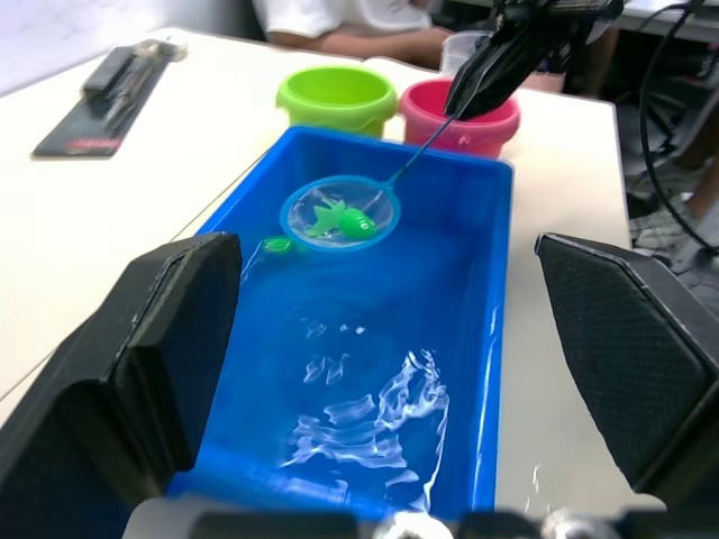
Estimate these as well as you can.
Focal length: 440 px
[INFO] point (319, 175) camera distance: 38.7 centimeters
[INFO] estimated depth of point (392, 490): 22.6 centimeters
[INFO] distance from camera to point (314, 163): 38.1 centimeters
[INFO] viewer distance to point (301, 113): 39.0 centimeters
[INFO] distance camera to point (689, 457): 5.9 centimeters
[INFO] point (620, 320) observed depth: 6.9 centimeters
